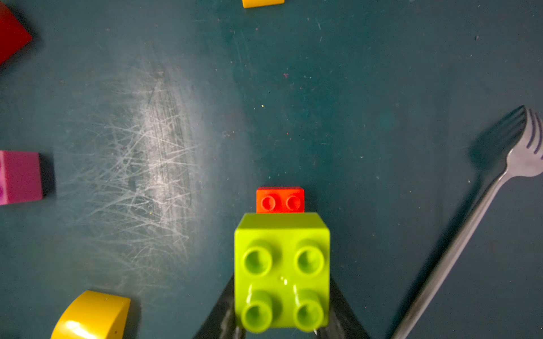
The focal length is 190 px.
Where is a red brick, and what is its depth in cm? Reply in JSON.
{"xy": [280, 200], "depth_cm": 12.4}
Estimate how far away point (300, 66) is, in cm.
14.7
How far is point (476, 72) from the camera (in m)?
0.155
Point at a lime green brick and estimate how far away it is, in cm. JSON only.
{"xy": [281, 271], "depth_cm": 6.6}
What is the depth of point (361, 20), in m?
0.150
